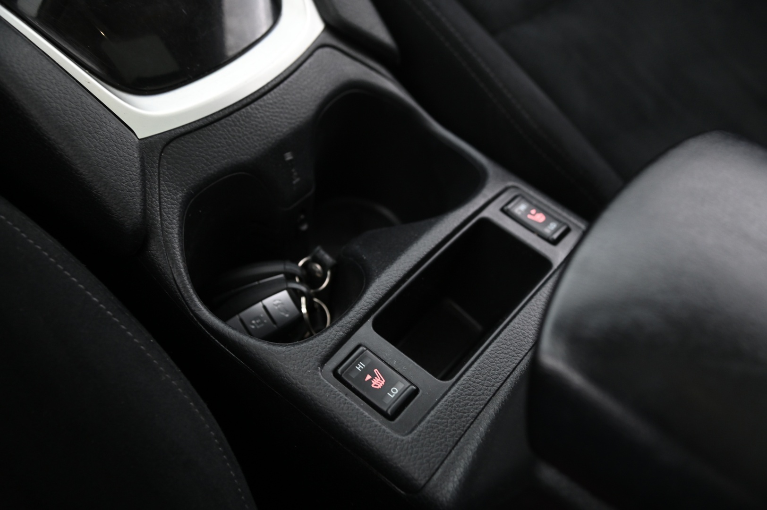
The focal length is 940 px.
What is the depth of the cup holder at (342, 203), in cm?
54.5
